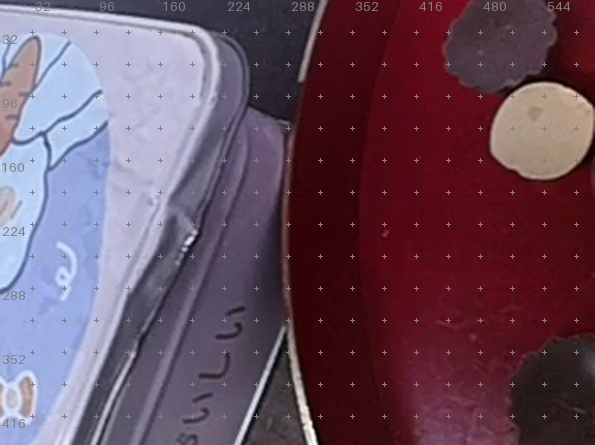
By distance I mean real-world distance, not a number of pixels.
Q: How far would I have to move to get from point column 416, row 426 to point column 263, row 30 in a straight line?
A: 14.3cm
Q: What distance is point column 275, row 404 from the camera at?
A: 20.4cm
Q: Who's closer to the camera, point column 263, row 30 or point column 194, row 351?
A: Point column 194, row 351
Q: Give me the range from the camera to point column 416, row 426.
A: 17.3cm
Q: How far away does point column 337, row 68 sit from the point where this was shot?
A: 18.8cm
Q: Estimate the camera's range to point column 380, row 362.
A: 18.2cm
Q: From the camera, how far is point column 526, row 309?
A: 16.2cm
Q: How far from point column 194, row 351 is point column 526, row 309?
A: 8.6cm
